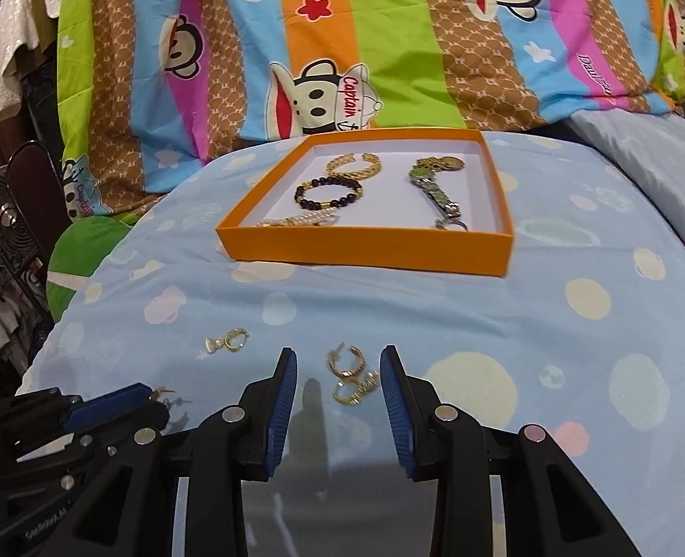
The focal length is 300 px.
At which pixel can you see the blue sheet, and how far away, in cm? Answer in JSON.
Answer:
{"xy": [579, 345], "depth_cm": 12.2}

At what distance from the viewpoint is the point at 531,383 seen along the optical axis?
0.12m

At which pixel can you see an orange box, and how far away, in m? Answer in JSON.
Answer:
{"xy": [366, 247], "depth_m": 0.184}

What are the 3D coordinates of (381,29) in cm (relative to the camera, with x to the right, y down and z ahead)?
(7.3, -45.5, 40.7)

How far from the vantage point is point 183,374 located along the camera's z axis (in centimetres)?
16.3

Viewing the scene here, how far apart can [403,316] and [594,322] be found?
0.12m

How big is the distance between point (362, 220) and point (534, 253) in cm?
13.5

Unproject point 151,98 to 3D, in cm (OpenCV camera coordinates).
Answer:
(-40.1, -38.3, 45.8)

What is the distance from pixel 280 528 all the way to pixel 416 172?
29.1cm

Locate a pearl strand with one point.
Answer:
[298,220]

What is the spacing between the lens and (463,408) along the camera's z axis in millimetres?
119

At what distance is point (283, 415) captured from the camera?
0.287ft

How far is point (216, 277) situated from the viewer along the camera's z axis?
22.5 cm

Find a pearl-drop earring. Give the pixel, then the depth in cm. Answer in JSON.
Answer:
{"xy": [227, 340], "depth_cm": 17.6}

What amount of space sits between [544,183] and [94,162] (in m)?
0.78

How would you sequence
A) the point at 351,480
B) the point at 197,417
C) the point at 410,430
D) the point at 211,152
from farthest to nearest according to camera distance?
the point at 211,152
the point at 197,417
the point at 351,480
the point at 410,430

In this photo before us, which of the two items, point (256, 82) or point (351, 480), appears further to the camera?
point (256, 82)

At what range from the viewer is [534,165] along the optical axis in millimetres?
265

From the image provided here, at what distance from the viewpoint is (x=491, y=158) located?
8.76 inches

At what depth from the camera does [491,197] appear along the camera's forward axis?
22.1cm

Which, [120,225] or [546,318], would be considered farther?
[120,225]

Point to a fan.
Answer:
(1, 224)
